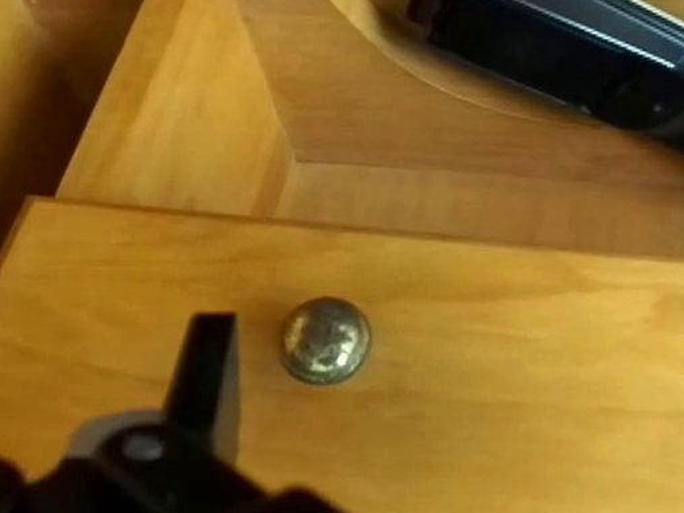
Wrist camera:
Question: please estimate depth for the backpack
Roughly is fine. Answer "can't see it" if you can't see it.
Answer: can't see it

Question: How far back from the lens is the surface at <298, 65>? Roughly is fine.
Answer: 0.41 metres

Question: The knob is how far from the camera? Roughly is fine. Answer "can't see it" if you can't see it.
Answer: 0.22 metres

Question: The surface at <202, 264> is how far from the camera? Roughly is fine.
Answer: 0.26 metres

